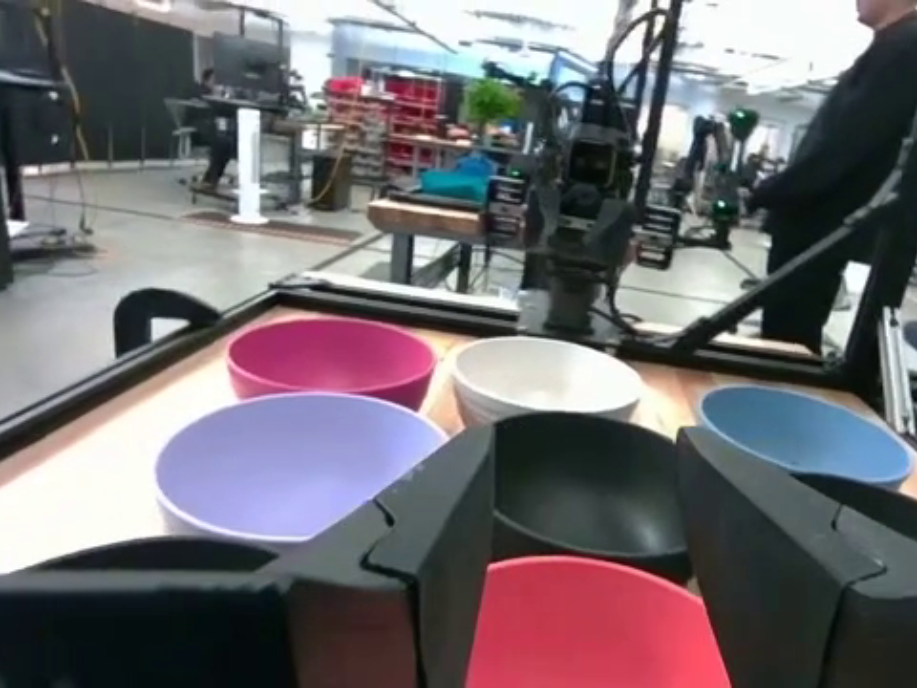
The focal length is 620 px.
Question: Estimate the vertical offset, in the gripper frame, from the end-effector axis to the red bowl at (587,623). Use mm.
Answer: Down by 147 mm

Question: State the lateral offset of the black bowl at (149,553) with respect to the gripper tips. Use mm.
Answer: Left by 159 mm

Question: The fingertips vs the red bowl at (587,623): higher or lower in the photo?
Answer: Higher

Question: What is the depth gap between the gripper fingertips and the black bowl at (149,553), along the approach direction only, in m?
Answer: 0.097 m

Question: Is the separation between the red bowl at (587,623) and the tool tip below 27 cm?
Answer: Yes

